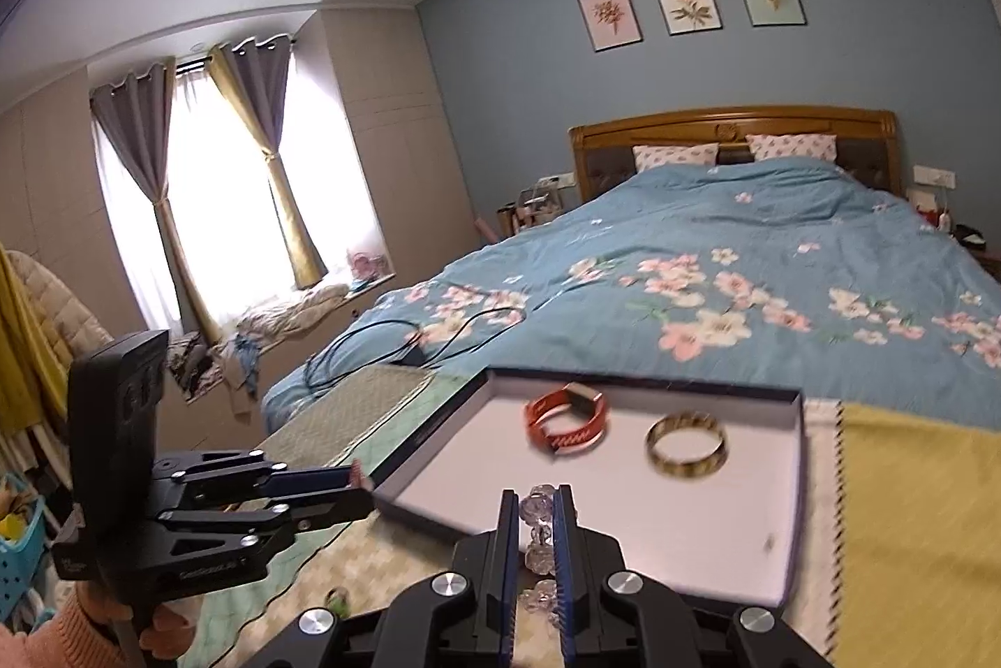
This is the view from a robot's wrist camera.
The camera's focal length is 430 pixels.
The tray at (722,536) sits 23 centimeters from the camera.
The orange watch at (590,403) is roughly 7 centimeters across.
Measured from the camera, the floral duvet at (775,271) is 78 centimeters away.
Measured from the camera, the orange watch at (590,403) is 36 centimeters away.
